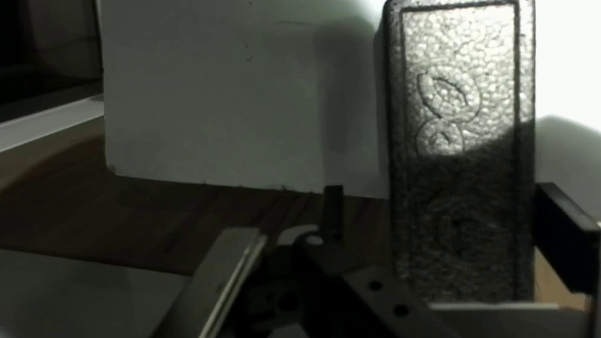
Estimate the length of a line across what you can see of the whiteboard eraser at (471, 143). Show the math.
True span ≈ 5.1 cm
Endpoints: (386, 143), (534, 143)
Apparent span = 534 - 386 = 148 px
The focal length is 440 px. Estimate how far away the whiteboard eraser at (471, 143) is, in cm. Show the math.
Distance from the camera = focal length · true span / apparent span = 440 · 5.1 / 148 = 15.2 cm
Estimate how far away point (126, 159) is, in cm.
20.6
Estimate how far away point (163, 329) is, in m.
0.086
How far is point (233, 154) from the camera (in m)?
0.197
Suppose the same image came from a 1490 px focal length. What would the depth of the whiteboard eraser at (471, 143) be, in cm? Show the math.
Distance from the camera = focal length · true span / apparent span = 1490 · 5.1 / 148 = 51.3 cm
